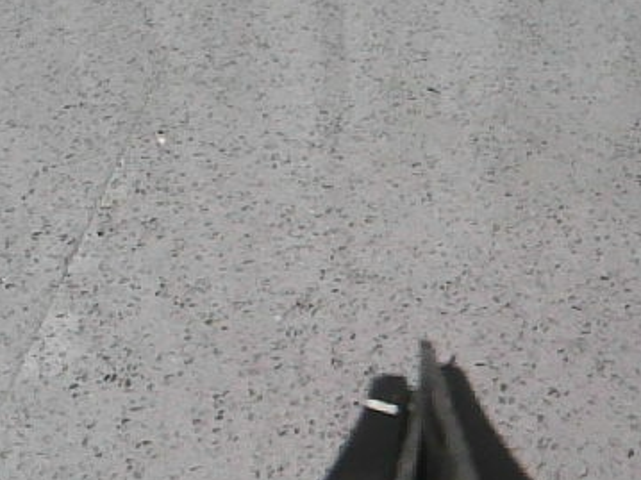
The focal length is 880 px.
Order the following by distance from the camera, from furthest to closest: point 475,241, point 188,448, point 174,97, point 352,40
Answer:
point 352,40, point 174,97, point 475,241, point 188,448

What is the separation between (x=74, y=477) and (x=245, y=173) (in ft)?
0.443

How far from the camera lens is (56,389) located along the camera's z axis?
0.280 m

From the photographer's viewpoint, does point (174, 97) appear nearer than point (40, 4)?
Yes

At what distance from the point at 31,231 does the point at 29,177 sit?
31 mm

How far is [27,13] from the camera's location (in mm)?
445

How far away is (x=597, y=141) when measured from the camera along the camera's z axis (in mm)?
352

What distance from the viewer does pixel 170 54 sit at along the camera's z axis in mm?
413

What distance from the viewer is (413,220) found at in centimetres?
32.5

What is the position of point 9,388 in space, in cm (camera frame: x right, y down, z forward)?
(-9.3, 4.4, 28.1)

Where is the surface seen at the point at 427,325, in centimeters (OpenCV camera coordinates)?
(3.5, 2.8, 28.8)

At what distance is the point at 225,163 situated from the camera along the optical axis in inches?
13.94

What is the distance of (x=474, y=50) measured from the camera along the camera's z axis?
0.406m

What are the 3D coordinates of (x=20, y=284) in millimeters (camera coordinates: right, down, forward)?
(-101, 15, 313)

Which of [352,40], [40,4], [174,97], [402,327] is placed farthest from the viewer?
[40,4]

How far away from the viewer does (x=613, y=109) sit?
14.47 inches

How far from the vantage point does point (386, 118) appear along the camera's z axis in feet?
1.216

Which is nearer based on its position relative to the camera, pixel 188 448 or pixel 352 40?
pixel 188 448

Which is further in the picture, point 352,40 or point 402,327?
point 352,40

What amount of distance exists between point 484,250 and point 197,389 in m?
0.110

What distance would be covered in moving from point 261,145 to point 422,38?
0.107 meters

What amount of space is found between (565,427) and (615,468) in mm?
18

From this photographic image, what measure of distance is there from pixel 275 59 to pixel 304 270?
0.137 m
